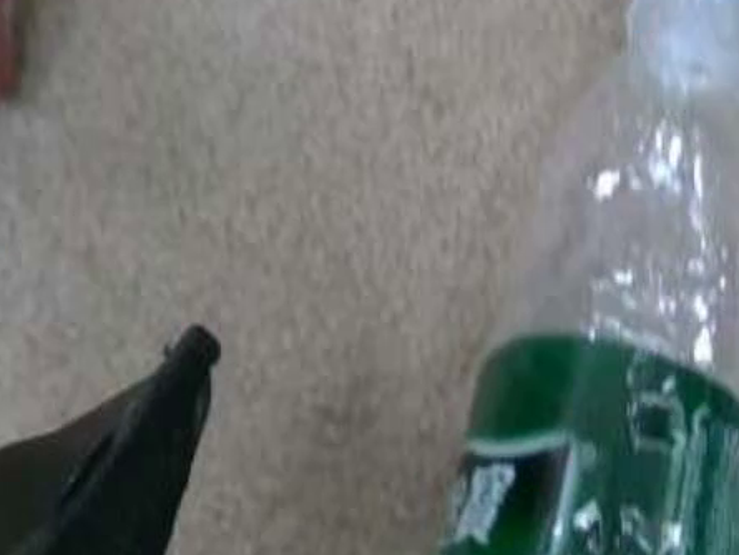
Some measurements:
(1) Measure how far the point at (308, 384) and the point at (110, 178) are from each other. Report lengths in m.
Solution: 0.059 m
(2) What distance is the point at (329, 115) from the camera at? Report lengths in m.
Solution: 0.204 m
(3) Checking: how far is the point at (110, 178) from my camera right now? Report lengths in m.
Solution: 0.201 m
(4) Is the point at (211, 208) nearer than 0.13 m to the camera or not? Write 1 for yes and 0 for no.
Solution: 0
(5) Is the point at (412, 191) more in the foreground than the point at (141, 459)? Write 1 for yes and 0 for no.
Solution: 0
